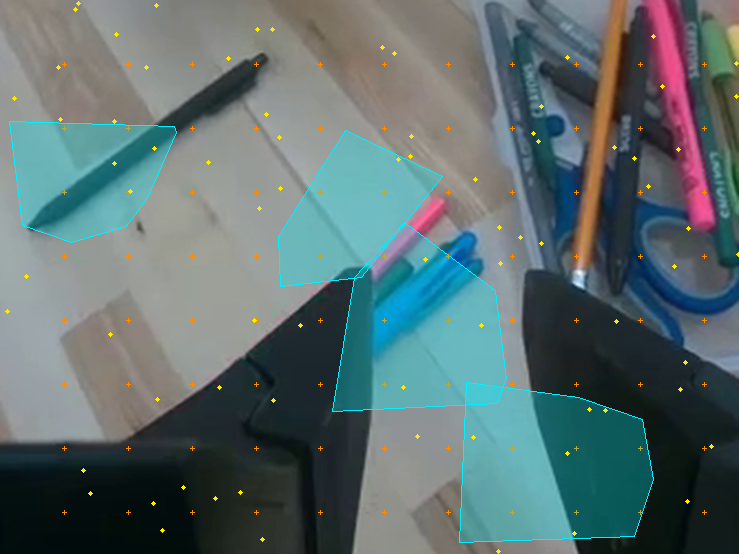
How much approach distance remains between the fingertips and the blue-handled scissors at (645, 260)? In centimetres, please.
Something like 16.9 cm.
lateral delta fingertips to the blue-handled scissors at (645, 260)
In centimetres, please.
It comes to 9.8 cm to the right.
